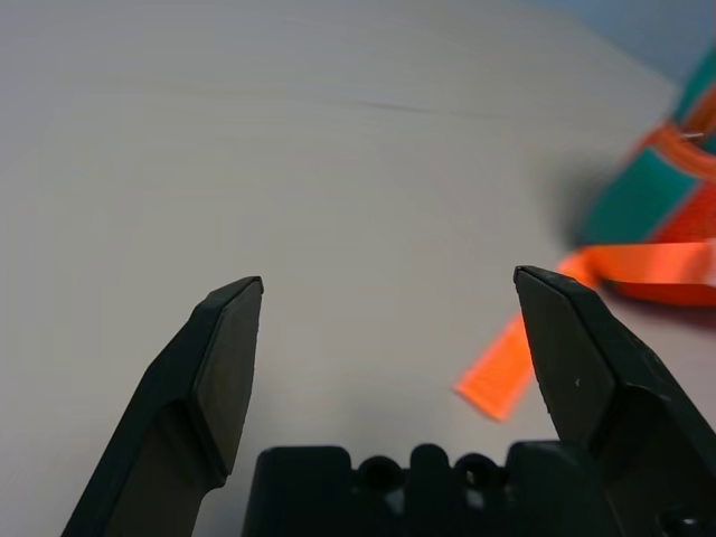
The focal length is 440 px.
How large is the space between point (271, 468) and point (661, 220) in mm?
298

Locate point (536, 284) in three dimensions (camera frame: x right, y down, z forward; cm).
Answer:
(4.2, 0.3, 10.6)

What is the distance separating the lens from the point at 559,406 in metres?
0.094

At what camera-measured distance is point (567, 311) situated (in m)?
0.091

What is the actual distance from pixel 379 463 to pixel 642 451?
0.147 ft

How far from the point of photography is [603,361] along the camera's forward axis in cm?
7.8

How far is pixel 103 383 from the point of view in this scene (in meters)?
0.187

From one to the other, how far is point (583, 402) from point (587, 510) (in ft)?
0.104

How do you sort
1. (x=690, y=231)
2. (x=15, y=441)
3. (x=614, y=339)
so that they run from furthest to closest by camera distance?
1. (x=690, y=231)
2. (x=15, y=441)
3. (x=614, y=339)

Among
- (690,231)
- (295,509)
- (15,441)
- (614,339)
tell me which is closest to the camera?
(295,509)

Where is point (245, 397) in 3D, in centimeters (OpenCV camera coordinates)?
(-2.7, 3.0, 10.4)

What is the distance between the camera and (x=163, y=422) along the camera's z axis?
2.88 inches

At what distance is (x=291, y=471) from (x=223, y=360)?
0.116 ft

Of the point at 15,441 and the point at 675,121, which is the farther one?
the point at 675,121

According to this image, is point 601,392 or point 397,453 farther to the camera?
point 397,453

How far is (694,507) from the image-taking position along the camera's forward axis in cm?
6.3

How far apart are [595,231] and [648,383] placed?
0.280 m

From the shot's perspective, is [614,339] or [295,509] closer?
[295,509]

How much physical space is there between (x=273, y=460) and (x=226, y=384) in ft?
0.102

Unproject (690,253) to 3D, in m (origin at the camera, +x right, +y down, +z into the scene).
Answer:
(0.202, -0.011, 0.267)

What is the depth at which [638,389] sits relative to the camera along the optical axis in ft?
0.237

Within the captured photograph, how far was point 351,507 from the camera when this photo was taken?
0.057 m

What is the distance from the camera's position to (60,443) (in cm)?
16.7
